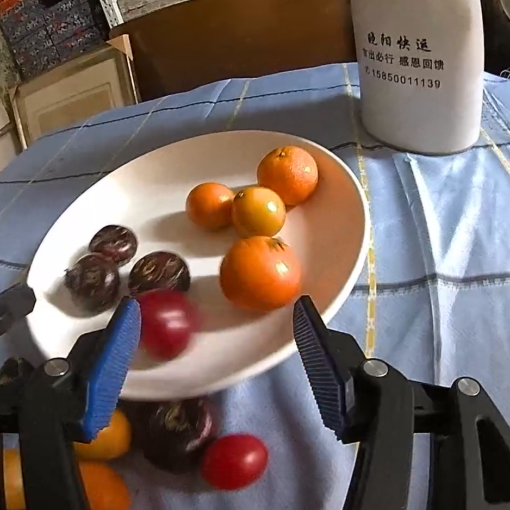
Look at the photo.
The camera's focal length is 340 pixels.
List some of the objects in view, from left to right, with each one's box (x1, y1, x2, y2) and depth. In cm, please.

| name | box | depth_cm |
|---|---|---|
| white plate | [27, 130, 370, 401] | 21.6 |
| orange fruit | [74, 409, 132, 461] | 13.4 |
| red tomato | [136, 289, 199, 360] | 16.6 |
| orange fruit | [185, 182, 234, 231] | 24.3 |
| red tomato | [201, 434, 269, 490] | 11.8 |
| orange fruit | [220, 236, 301, 312] | 17.0 |
| orange fruit | [232, 186, 286, 238] | 21.8 |
| orange fruit | [257, 145, 318, 206] | 23.5 |

